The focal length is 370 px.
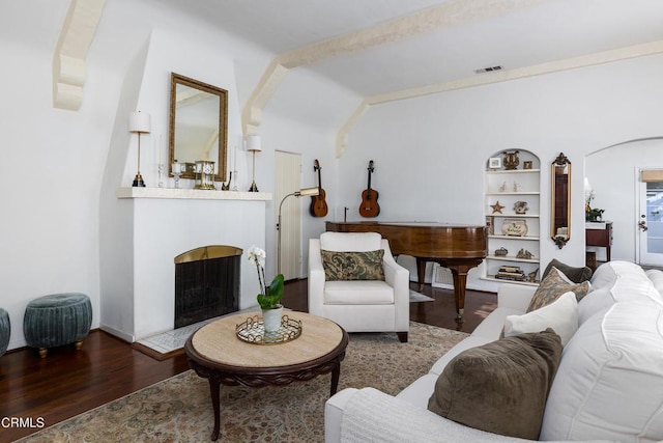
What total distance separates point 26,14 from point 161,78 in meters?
1.02

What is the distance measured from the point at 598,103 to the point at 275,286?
4.62 meters

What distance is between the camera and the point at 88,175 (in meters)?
3.51

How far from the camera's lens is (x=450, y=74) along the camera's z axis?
505cm

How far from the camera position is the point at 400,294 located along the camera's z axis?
3203 millimetres

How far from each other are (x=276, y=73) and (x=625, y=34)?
3.84m

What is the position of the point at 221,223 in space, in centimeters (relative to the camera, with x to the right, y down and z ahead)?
(-119, 2, 398)

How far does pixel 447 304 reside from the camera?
455 centimetres

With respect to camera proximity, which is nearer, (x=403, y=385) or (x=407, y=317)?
(x=403, y=385)

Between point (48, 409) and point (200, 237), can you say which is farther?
point (200, 237)

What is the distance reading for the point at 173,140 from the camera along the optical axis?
3.63m

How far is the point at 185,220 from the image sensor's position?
3639mm

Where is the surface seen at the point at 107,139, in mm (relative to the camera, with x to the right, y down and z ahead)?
(-2187, -798, 3594)

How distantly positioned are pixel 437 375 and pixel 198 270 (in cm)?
283

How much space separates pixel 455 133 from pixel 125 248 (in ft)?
14.9

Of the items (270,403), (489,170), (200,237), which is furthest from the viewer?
(489,170)

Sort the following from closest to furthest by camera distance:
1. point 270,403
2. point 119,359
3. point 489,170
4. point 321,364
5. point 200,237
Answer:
point 321,364 → point 270,403 → point 119,359 → point 200,237 → point 489,170

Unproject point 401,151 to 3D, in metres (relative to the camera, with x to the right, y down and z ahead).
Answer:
(1.14, -1.13, 5.99)

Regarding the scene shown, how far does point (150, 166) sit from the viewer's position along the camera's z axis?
11.6ft

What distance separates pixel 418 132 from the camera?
19.1ft

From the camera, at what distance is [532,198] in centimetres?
506

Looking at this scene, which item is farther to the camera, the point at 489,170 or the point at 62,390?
the point at 489,170

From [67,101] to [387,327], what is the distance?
342cm
